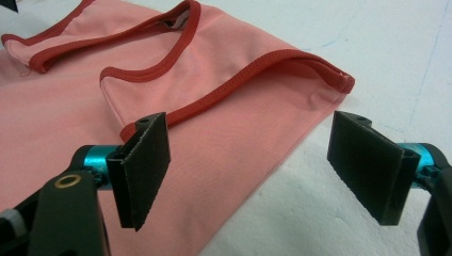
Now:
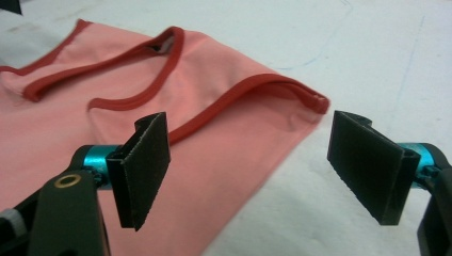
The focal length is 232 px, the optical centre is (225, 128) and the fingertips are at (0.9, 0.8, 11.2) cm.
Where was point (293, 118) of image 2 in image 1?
[314, 97]
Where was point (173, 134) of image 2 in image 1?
[188, 109]
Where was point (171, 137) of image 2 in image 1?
[186, 111]
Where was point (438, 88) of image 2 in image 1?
out of view
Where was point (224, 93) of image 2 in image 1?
[243, 68]
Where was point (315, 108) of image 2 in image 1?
[338, 87]
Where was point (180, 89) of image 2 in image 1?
[196, 63]
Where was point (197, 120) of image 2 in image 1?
[214, 95]
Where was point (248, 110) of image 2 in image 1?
[268, 87]
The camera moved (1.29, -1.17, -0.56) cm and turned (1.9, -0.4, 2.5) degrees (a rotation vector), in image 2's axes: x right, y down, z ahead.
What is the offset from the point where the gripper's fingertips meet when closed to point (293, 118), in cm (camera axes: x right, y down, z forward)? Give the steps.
In image 1: (314, 97)
Lens distortion: small
Without the rotation = (314, 97) rotated by (-1.9, 0.4, -2.5) degrees = (314, 101)
Disparity in x = 314 − 293 = 21 px
Pixels from centre = 314 − 225 = 89 px
Depth = (focal length × move right − pixels from centre × move ahead) ÷ disparity = (232 × 1.29 − 89 × (-0.56)) ÷ 21 = (299.28 − (-49.84)) ÷ 21 = 349.12 ÷ 21 = 16.6 cm
Right of the camera = (x − centre x) × depth ÷ focal length = (293 − 225) × 16.6 ÷ 232 = 4.9 cm
Down from the camera = (y − centre y) × depth ÷ focal length = (118 − 128) × 16.6 ÷ 232 = -0.7 cm
Offset = (right, down, depth) − fingertips = (4.9, -0.7, 16.6) − (0.9, 0.8, 11.2) = (4.0, -1.5, 5.4) cm
Between the fingers? no
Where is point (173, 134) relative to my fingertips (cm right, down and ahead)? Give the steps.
In image 1: (188, 109)
Lens distortion: small
Without the rotation = (188, 109) rotated by (-1.9, 0.4, -2.5) degrees = (189, 118)
Disparity in x = 189 − 173 = 16 px
Pixels from centre = 189 − 225 = -36 px
Depth = (focal length × move right − pixels from centre × move ahead) ÷ disparity = (232 × 1.29 − (-36) × (-0.56)) ÷ 16 = (299.28 − 20.16) ÷ 16 = 279.12 ÷ 16 = 17.4 cm
Right of the camera = (x − centre x) × depth ÷ focal length = (173 − 225) × 17.4 ÷ 232 = -3.9 cm
Down from the camera = (y − centre y) × depth ÷ focal length = (134 − 128) × 17.4 ÷ 232 = 0.4 cm
Offset = (right, down, depth) − fingertips = (-3.9, 0.4, 17.4) − (0.9, 0.8, 11.2) = (-4.8, -0.4, 6.2) cm
Between the fingers? no
